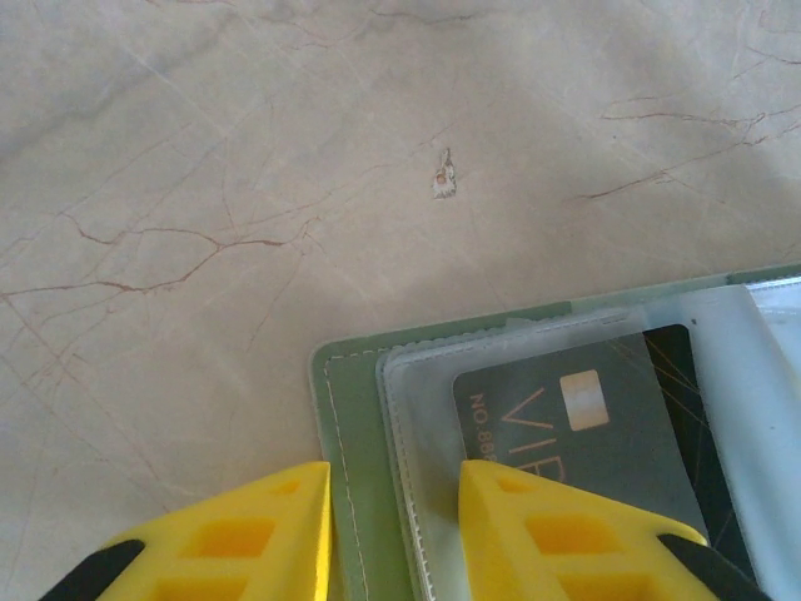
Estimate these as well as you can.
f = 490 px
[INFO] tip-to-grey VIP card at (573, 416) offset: 0.036 metres right, 0.007 metres up and 0.012 metres forward
